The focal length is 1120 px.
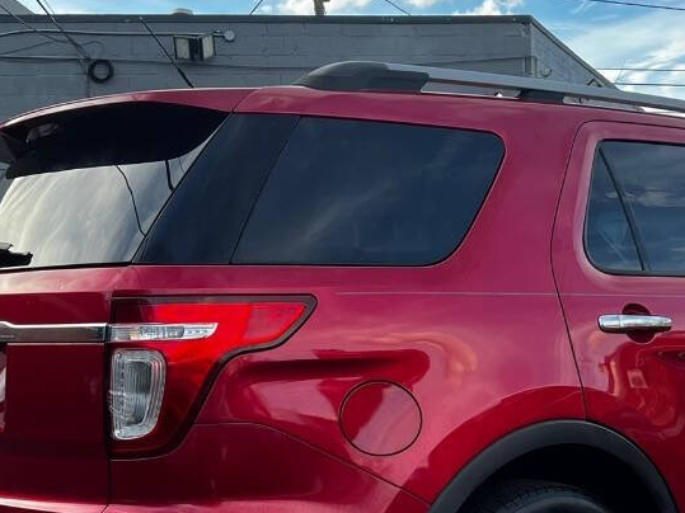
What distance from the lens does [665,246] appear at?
3221mm

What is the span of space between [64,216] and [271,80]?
39.9 feet

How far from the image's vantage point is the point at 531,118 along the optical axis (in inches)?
123

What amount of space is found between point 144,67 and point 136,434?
12857mm

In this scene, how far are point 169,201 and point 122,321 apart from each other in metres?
0.31

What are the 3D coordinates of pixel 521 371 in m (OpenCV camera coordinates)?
(0.44, 0.28, 2.70)

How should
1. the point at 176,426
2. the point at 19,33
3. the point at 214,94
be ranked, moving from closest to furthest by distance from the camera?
the point at 176,426, the point at 214,94, the point at 19,33

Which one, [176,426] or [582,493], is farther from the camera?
[582,493]

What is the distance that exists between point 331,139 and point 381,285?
40 cm

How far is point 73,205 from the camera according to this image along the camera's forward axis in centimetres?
280

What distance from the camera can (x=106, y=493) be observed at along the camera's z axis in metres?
2.41

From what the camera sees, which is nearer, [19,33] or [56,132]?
[56,132]

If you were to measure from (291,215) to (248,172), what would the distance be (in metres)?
0.14

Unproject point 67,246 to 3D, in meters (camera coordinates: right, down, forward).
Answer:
(-0.63, -0.02, 2.70)

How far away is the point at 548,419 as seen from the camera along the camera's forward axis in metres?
2.71

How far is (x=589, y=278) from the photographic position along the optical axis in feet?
9.67

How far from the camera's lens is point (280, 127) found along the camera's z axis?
106 inches

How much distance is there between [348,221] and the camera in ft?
8.74

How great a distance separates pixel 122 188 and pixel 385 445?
0.86m

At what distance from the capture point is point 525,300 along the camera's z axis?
2.79 meters

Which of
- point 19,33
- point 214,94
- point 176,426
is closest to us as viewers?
point 176,426

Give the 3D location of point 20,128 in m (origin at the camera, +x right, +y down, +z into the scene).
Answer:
(-0.86, -0.34, 3.23)

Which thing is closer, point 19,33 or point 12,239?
point 12,239
